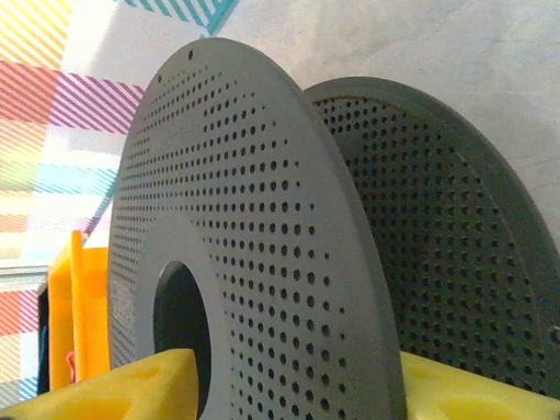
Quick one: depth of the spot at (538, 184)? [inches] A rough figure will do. Approximately 4 in
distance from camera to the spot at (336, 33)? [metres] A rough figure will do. Approximately 0.18 m
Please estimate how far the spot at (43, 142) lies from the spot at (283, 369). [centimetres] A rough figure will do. Approximately 44 cm
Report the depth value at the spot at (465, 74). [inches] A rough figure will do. Approximately 5 in
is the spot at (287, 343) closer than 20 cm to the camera Yes
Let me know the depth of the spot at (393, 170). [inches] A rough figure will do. Approximately 6 in
